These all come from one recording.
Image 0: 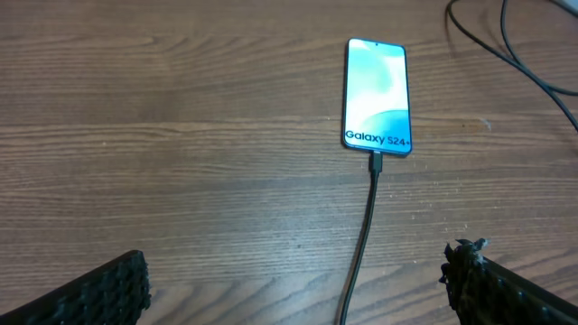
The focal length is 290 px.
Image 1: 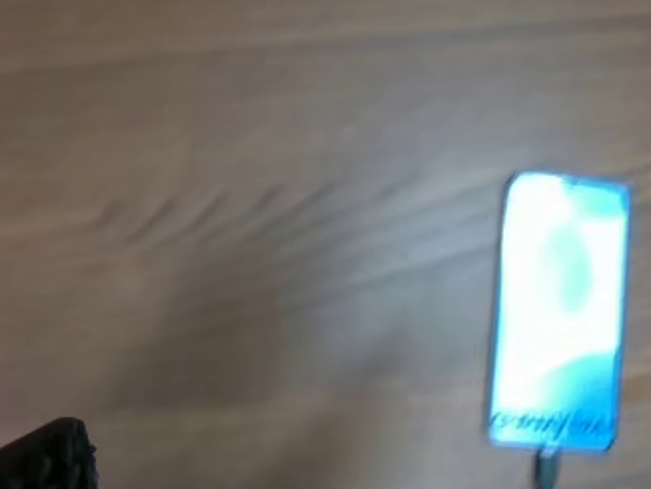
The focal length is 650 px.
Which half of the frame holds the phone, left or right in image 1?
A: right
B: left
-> A
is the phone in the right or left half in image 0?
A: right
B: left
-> A
